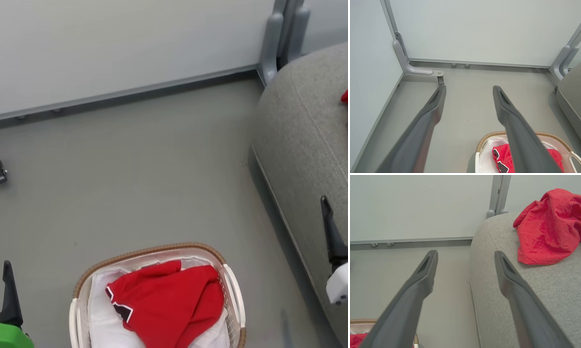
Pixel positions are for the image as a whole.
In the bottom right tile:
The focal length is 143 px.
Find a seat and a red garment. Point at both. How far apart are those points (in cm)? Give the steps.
Seat: pixel (566, 301), depth: about 20.2 cm
Red garment: pixel (559, 226), depth: about 23.6 cm
Offset across the image: about 11.3 cm
Depth offset = 23.6 - 20.2 = 3.4 cm
Total distance = sqrt(offset across the image^2 + depth offset^2) = sqrt(11.3^2 + 3.4^2) = 11.8 cm
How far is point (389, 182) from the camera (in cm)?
59.8
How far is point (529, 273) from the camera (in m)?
0.25
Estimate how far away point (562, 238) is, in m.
0.24
